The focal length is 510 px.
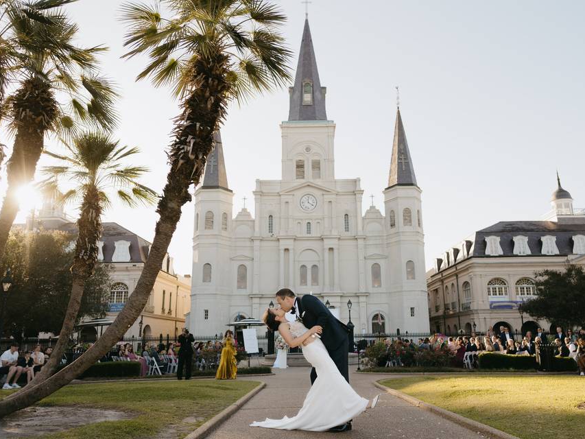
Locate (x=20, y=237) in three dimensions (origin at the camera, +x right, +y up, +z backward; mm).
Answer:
(-16357, -1093, -31176)

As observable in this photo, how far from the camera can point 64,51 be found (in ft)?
37.8

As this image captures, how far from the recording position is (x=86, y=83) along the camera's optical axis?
40.6 ft

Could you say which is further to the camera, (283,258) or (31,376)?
(283,258)

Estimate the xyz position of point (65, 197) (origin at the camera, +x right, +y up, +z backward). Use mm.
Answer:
(-7140, 701, -16293)

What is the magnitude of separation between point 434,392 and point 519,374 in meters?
7.00

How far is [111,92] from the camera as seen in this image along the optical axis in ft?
41.9

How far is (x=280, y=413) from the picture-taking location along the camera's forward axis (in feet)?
29.1

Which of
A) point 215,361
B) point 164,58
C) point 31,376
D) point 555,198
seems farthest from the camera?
point 555,198

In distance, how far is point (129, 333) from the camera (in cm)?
4871

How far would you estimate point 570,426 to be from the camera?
6.47 m

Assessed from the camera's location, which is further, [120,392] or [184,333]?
[184,333]

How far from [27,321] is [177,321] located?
27390mm

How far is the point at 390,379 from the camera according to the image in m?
15.2

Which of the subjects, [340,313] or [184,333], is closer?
[184,333]

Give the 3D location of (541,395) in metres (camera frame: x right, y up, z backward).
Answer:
(4.60, -3.25, -9.38)

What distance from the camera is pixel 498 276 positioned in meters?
48.1

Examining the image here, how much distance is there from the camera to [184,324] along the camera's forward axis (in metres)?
58.2

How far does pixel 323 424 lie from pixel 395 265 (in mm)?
41688

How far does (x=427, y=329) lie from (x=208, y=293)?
19748 mm

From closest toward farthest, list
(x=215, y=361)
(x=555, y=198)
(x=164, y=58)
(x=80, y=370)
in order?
(x=80, y=370) < (x=164, y=58) < (x=215, y=361) < (x=555, y=198)

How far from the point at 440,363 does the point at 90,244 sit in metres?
13.1

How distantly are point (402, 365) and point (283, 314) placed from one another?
14388 millimetres
